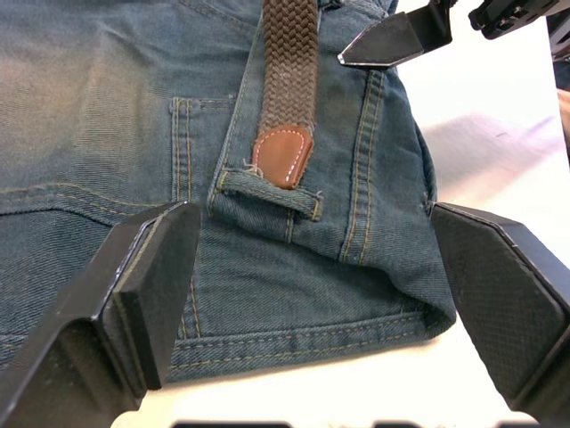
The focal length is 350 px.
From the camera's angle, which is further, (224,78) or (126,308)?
(224,78)

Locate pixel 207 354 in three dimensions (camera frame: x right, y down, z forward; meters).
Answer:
(-0.037, 0.068, 0.168)

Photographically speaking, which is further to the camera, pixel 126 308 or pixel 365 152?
pixel 365 152

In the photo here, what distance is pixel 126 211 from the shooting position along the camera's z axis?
0.580 ft

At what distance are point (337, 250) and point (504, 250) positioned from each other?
0.359 ft

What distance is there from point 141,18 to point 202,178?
0.138 metres

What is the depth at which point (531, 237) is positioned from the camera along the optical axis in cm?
7.2

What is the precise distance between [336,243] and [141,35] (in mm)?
191

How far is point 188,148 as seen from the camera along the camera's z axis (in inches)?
7.81

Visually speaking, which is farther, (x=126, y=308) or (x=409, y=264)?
(x=409, y=264)

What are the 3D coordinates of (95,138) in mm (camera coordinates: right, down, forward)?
(-104, -41, 192)

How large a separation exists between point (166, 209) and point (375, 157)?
0.151 meters

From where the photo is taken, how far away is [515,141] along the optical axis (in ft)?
0.912

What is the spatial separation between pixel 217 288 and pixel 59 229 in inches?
3.15

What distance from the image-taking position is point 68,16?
232mm

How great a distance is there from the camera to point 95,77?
21.4 cm

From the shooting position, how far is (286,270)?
0.181 metres

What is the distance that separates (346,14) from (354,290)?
0.597ft

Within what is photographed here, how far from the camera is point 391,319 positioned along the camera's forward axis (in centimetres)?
18.5

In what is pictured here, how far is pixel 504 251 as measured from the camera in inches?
2.77

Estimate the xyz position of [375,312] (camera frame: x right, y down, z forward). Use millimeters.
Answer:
(48, 53, 185)
